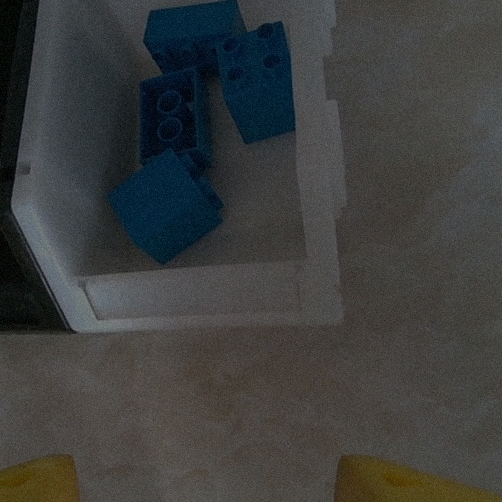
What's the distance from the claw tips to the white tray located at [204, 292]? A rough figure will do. Around 11 cm
